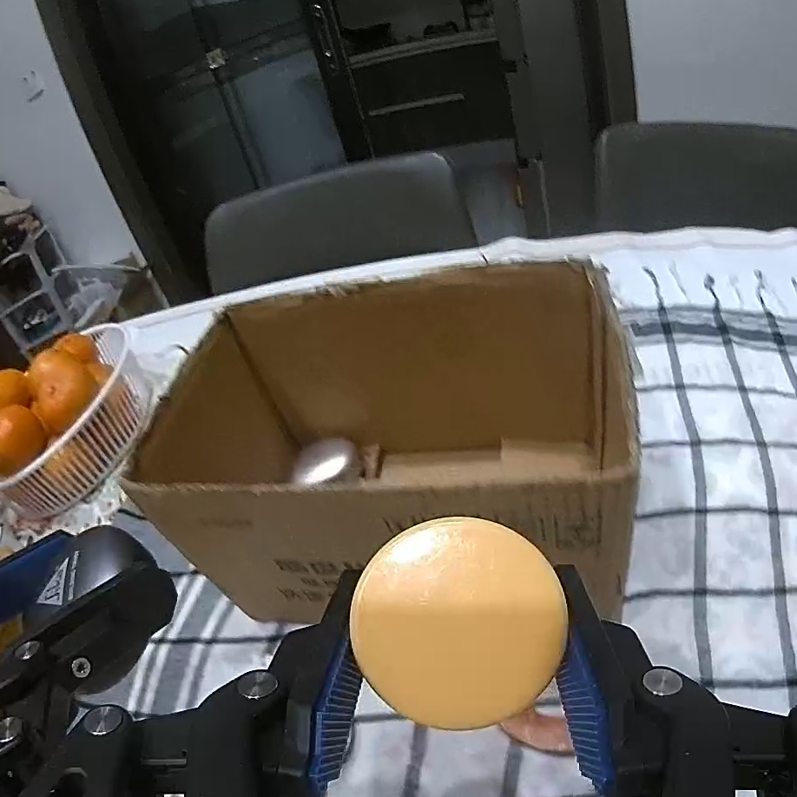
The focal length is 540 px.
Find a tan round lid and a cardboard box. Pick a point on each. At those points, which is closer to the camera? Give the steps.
Tan round lid: pixel (459, 615), depth ≈ 8.9 cm
Cardboard box: pixel (484, 385), depth ≈ 33.3 cm
Depths: 8.9 < 33.3
Closer: tan round lid
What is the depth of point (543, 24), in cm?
112.9
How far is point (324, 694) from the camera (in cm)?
7.5
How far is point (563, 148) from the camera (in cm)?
141.2
